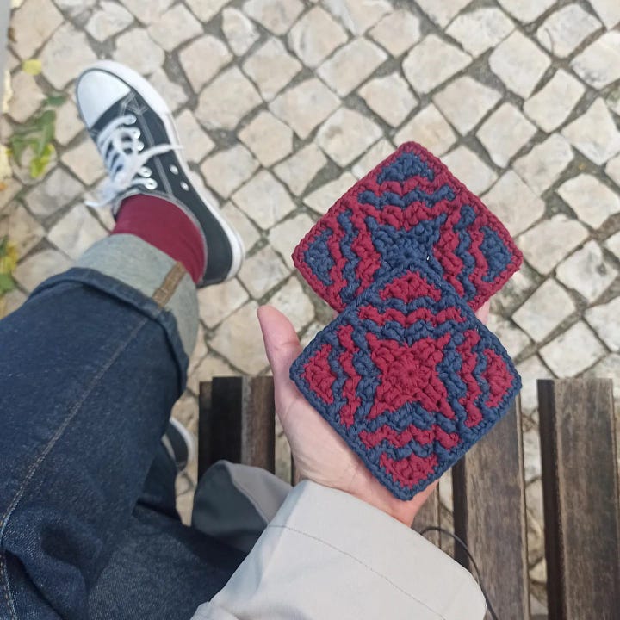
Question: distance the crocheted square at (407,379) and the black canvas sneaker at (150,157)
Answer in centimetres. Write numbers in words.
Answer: Forty-two centimetres.

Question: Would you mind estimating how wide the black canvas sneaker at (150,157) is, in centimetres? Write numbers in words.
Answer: Eleven centimetres.

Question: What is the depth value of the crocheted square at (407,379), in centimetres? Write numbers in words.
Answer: Sixty-two centimetres.

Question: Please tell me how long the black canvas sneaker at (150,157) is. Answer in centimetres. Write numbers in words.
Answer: Twenty-six centimetres.

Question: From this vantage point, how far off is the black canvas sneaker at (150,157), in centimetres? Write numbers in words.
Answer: Ninety-one centimetres.

